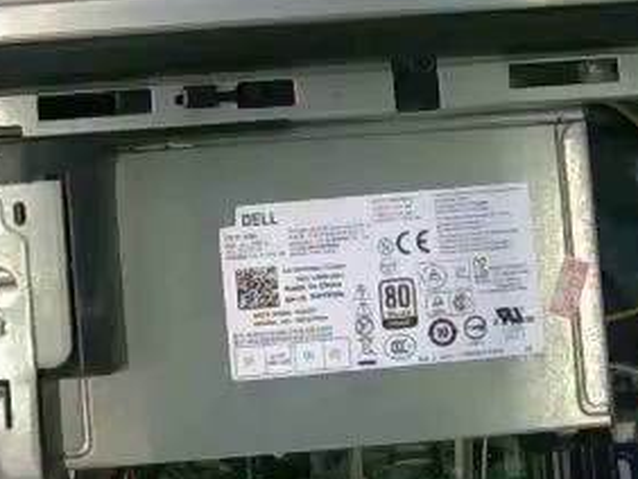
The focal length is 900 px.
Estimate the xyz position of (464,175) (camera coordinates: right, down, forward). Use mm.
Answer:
(36, -16, 226)

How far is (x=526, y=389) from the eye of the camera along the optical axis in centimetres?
22.5

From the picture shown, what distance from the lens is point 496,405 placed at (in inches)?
8.81

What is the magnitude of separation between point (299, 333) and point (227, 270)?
0.023 meters

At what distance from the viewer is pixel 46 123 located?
206mm

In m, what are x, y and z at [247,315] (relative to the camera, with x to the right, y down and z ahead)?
(-0.018, 0.019, 0.218)

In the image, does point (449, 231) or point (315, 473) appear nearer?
point (449, 231)

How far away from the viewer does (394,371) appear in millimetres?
221

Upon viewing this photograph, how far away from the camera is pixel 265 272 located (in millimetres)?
219

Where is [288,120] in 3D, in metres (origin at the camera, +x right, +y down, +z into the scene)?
(-0.008, -0.028, 0.214)

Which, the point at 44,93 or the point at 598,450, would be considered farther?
the point at 598,450

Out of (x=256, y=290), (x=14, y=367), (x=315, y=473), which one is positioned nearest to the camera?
(x=14, y=367)

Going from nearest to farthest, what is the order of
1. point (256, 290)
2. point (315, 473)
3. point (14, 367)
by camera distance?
point (14, 367) → point (256, 290) → point (315, 473)

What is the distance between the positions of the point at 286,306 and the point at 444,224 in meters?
0.044

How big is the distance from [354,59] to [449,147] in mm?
33

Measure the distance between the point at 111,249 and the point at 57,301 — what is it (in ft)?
0.061

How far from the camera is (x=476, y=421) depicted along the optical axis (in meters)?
0.223

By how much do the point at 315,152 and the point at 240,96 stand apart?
0.078 feet

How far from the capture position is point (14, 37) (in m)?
0.376

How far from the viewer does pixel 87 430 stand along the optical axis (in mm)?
211

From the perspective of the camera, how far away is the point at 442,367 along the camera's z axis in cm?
22.3

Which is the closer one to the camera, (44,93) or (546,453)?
(44,93)

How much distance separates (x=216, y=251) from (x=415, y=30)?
0.231ft
